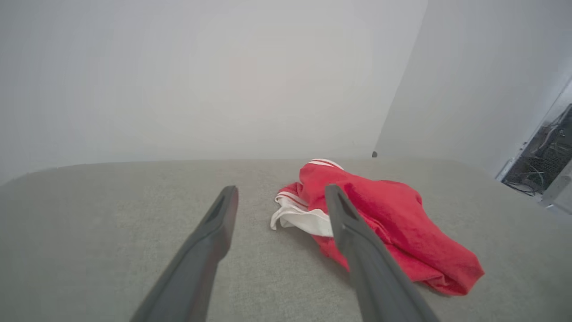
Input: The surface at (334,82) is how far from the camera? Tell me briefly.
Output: Maybe 25.7 inches.
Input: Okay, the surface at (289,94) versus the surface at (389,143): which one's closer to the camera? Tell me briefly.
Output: The surface at (289,94).
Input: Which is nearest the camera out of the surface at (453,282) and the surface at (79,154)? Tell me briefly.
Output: It's the surface at (453,282).
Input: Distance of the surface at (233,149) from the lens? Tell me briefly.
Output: It's roughly 26.8 inches from the lens.
